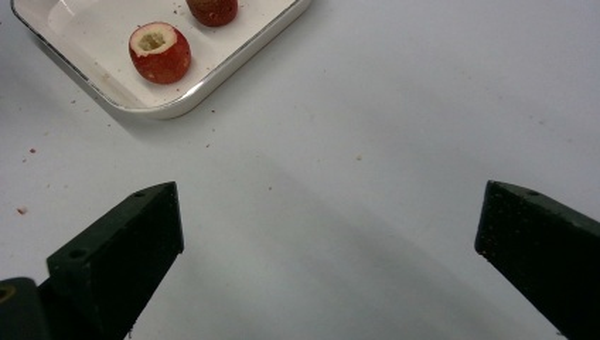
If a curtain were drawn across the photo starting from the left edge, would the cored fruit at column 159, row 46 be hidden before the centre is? yes
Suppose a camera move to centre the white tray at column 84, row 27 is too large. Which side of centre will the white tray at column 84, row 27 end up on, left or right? right
